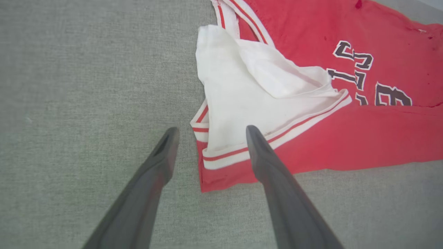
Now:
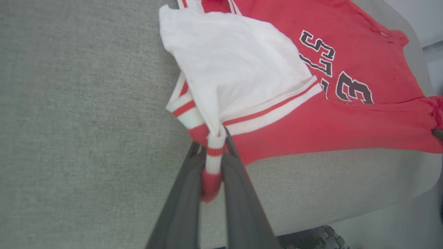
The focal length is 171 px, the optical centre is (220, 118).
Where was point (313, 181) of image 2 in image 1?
out of view
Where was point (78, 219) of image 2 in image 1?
out of view
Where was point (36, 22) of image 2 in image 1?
[81, 193]
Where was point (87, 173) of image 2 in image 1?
out of view
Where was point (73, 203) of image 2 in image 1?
out of view
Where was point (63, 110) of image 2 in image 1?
out of view
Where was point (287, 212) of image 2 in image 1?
out of view
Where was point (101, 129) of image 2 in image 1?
out of view
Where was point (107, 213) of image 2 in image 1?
out of view
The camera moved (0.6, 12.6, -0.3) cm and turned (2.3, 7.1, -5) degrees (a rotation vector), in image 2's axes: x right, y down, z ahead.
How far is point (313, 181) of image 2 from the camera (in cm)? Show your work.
In image 1: out of view, so can't triangulate
Depth ≈ 21.0 cm
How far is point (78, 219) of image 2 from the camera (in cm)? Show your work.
In image 1: out of view, so can't triangulate
Depth ≈ 11.8 cm
